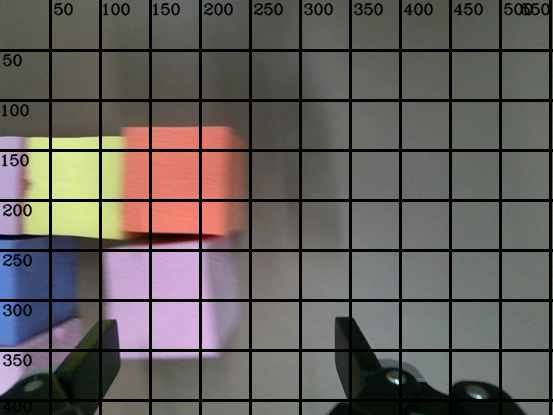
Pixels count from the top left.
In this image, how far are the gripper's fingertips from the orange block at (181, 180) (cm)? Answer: 8.0 cm
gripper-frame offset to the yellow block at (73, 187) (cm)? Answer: left by 9.3 cm; up by 5.4 cm; forward by 5.7 cm
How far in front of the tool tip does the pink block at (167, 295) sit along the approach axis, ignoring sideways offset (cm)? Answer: 2.8 cm
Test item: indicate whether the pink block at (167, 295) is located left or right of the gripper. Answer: left
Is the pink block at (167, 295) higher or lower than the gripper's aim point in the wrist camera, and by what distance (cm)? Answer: up by 0.1 cm
